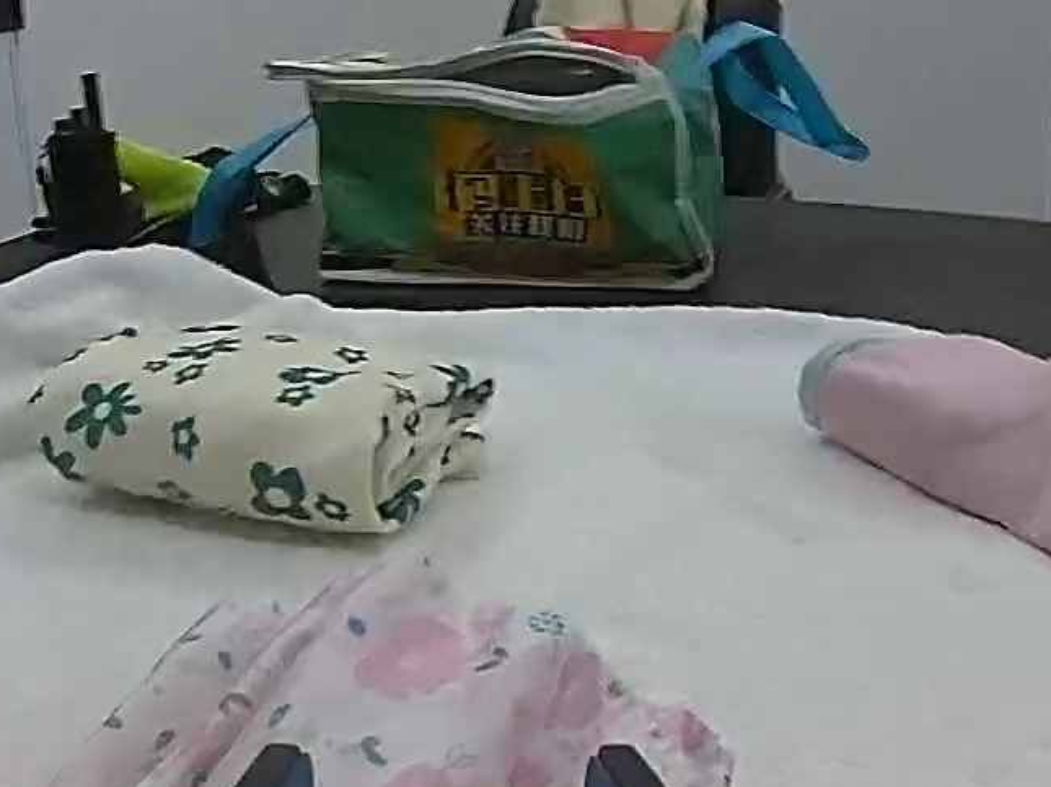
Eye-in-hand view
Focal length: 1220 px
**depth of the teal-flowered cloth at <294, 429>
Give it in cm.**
43.2 cm

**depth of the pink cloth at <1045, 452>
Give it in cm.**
42.1 cm

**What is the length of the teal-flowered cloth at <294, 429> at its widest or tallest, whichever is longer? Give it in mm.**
180 mm

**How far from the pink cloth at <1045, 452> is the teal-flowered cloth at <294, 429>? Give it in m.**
0.279 m

